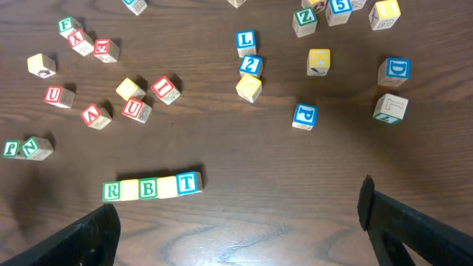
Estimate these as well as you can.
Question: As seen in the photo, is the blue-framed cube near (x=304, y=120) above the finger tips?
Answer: yes

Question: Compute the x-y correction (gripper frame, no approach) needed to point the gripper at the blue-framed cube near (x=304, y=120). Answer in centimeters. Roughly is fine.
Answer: 10 right; 6 down

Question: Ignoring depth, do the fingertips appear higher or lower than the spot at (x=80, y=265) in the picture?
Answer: higher

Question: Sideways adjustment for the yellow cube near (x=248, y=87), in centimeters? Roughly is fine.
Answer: 2 right

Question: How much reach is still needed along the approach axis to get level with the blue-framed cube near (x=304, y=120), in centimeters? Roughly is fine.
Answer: 25

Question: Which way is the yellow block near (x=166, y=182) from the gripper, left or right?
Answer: left

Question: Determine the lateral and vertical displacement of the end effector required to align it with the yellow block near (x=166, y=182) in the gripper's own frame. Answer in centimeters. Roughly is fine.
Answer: 10 left; 14 down

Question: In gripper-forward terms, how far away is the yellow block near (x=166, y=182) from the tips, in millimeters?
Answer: 220

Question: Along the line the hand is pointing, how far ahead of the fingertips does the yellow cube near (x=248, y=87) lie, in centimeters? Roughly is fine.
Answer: 29

